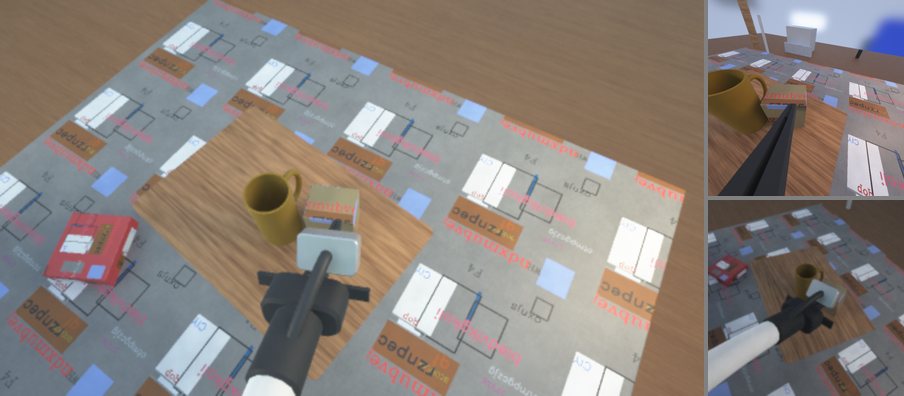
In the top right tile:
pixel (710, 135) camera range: 15.8 cm
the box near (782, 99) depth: 13.0 cm
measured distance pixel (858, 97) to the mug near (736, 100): 33.3 cm
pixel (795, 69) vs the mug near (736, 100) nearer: the mug near (736, 100)
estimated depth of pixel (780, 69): 37.2 cm
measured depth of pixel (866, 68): 196.8 cm
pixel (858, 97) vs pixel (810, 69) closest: pixel (858, 97)
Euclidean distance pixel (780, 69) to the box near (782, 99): 29.2 cm
